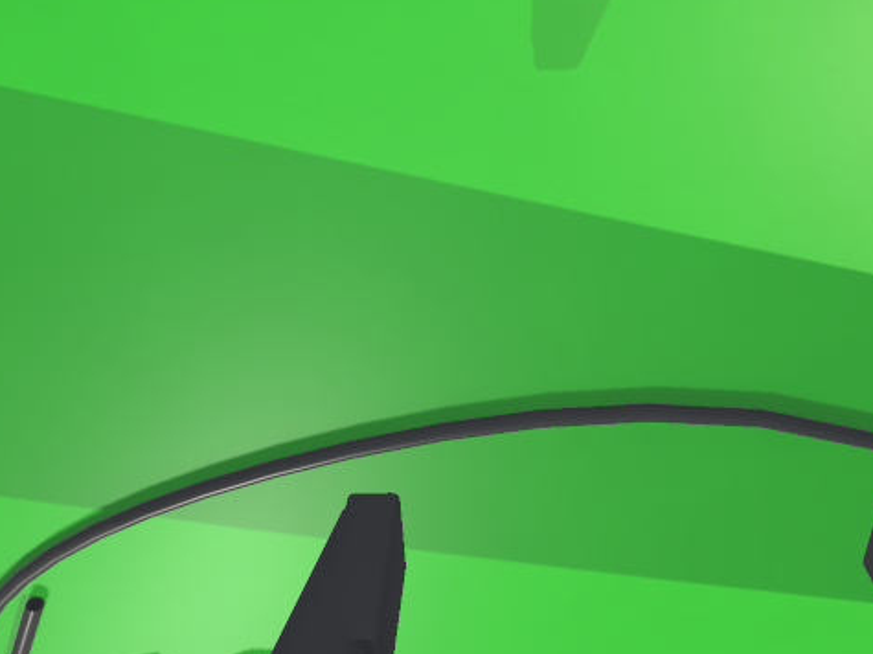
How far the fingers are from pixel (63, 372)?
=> 12.5 centimeters
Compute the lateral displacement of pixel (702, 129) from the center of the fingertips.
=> 1.7 centimeters to the right
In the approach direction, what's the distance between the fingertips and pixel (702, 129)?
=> 5.2 centimeters
